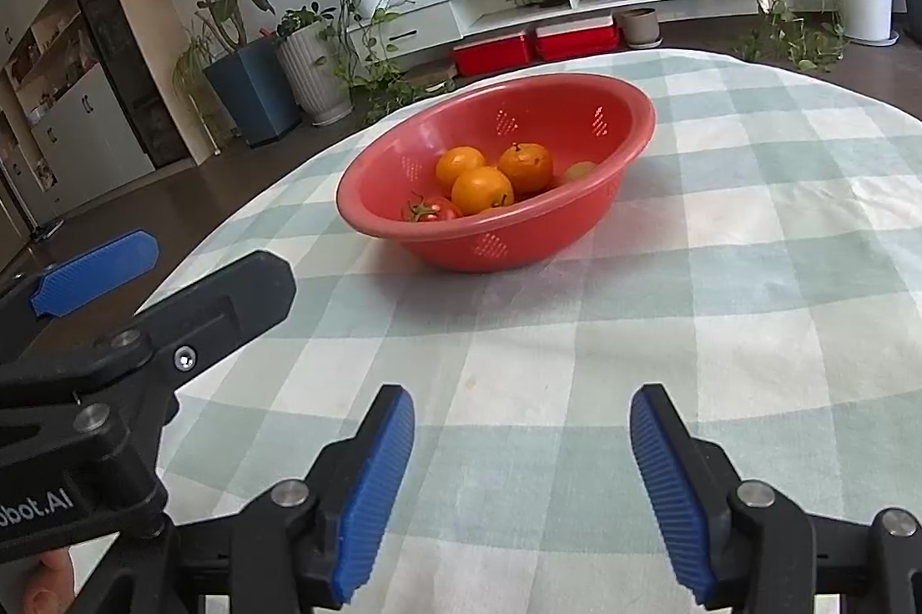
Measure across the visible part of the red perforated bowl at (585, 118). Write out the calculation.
Physical size ≈ 16.4 cm
Edge pixels: (346, 221), (651, 133)
Size in pixels = √((651 − 346)² + (221 − 133)²) = 317 px
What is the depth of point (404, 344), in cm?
25.9
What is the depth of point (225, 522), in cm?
7.2
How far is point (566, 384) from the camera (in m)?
0.213
